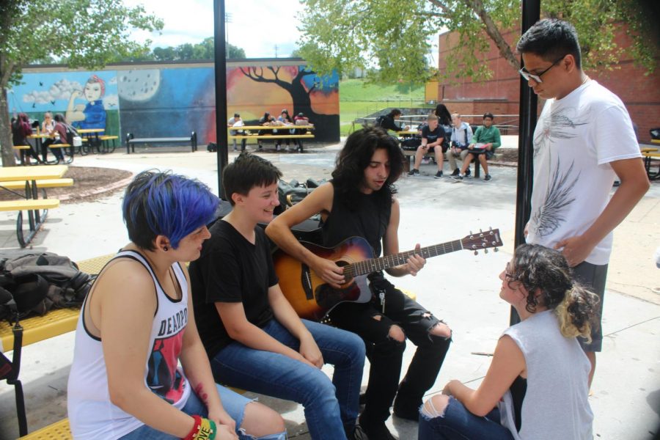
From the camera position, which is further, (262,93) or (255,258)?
(262,93)

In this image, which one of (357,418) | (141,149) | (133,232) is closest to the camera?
(133,232)

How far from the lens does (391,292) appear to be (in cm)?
295

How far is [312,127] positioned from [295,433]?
16.8m

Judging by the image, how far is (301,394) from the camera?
2.19 meters

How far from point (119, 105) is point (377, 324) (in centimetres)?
2275

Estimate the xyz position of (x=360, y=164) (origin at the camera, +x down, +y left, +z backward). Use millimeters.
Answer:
(-298, -164, -2949)

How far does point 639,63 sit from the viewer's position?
12703mm

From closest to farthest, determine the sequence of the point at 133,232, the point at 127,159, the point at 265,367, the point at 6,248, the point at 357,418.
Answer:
1. the point at 133,232
2. the point at 265,367
3. the point at 357,418
4. the point at 6,248
5. the point at 127,159

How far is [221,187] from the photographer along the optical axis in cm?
412

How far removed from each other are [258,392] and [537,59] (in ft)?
6.12

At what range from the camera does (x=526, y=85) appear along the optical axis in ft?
9.40

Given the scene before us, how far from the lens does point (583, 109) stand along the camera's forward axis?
2.32 m

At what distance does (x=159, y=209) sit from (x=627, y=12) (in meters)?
9.45

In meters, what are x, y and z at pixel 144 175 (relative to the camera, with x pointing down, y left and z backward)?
(-0.15, 0.61, -1.81)

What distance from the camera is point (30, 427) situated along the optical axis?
280 cm

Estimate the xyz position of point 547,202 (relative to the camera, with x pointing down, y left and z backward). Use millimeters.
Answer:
(-78, -985, -2482)

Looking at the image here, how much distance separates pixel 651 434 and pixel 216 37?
334 centimetres

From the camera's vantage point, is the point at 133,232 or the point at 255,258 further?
the point at 255,258

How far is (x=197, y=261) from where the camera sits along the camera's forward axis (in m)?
2.38

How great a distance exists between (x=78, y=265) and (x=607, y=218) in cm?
308

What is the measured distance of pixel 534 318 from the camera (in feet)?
6.31

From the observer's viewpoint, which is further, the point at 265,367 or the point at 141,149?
the point at 141,149
